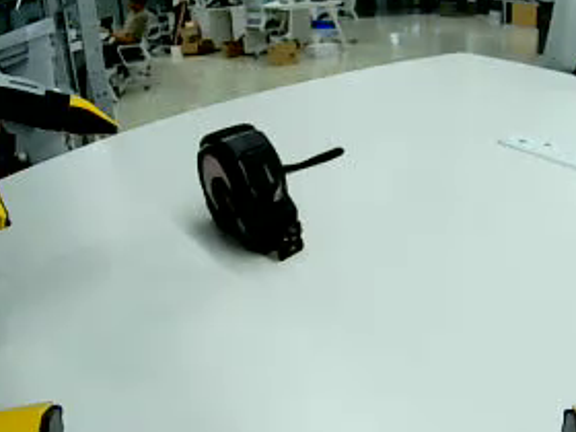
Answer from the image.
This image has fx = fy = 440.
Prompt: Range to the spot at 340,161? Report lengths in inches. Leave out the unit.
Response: 18.3

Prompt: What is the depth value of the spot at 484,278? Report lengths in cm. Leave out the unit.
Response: 27.6

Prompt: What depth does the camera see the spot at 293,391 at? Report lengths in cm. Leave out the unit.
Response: 21.8

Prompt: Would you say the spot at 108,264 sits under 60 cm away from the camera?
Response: Yes

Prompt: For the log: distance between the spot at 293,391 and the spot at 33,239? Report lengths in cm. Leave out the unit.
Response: 31.4

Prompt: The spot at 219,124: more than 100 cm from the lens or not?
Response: No

